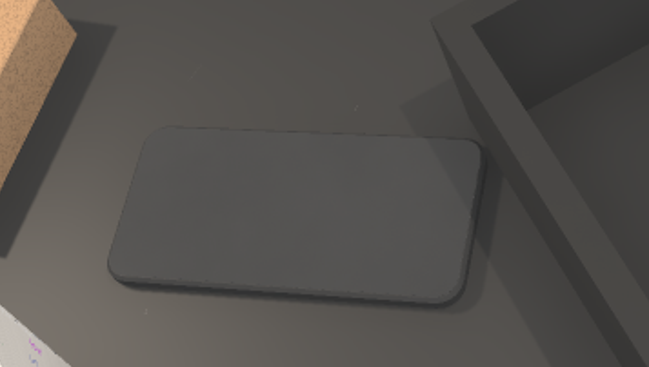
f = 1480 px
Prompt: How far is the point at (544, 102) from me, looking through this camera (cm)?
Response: 62.3

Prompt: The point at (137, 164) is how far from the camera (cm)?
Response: 66.4

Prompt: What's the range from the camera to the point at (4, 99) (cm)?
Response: 67.9

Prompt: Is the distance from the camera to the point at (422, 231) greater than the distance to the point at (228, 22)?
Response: no

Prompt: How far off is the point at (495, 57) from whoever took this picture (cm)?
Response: 58.6

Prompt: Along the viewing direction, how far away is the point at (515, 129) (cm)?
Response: 53.6

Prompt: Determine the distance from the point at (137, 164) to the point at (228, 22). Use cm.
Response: 8.4

